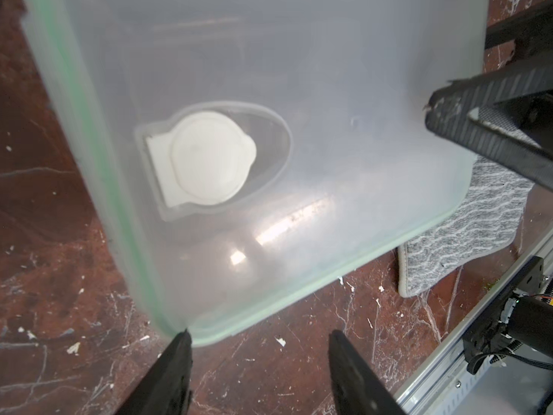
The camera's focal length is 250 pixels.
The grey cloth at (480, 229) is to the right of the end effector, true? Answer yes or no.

Yes.

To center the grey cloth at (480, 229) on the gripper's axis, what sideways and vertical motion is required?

0.27 metres right and 0.08 metres down.

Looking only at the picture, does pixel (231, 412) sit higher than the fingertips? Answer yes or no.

No.

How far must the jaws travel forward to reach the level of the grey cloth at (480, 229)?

0.20 metres.

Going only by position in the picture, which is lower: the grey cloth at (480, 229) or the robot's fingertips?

The robot's fingertips.

